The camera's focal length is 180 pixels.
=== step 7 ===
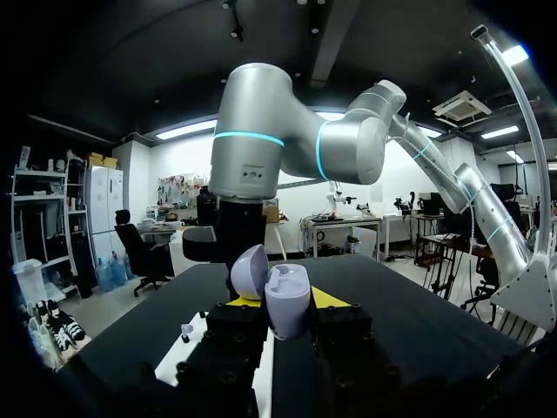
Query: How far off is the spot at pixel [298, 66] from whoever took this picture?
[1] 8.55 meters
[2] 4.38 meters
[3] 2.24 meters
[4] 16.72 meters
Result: [3] 2.24 meters
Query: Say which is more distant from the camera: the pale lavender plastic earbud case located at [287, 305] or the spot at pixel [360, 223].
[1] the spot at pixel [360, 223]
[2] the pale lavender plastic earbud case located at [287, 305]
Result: [1] the spot at pixel [360, 223]
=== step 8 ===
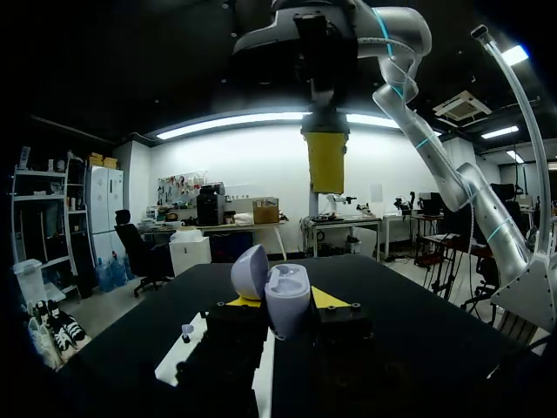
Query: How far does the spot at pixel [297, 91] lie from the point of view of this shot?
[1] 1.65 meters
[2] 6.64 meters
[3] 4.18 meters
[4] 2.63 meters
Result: [4] 2.63 meters
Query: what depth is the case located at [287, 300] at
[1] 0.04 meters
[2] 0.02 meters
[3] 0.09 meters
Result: [3] 0.09 meters
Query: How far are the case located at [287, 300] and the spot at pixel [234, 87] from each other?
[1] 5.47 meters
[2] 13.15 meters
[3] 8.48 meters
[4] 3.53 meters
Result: [4] 3.53 meters
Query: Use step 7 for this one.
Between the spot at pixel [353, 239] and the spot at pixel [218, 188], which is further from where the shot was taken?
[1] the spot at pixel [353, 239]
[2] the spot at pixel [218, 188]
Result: [1] the spot at pixel [353, 239]
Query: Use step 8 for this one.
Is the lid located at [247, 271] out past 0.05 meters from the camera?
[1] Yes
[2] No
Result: [1] Yes
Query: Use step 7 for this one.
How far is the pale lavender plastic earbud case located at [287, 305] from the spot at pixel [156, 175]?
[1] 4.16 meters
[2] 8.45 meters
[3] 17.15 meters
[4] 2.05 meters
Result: [1] 4.16 meters
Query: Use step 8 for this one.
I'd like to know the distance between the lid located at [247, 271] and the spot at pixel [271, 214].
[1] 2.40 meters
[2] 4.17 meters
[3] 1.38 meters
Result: [1] 2.40 meters
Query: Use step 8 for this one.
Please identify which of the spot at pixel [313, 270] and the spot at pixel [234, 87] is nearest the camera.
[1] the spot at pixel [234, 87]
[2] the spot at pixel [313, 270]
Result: [2] the spot at pixel [313, 270]
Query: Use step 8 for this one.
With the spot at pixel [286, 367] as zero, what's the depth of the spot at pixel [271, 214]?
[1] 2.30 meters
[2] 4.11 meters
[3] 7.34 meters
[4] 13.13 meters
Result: [1] 2.30 meters
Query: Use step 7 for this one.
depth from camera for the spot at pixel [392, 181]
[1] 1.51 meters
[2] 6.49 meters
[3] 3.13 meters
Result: [3] 3.13 meters
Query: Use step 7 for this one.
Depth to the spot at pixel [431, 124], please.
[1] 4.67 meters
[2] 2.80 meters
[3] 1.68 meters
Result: [2] 2.80 meters
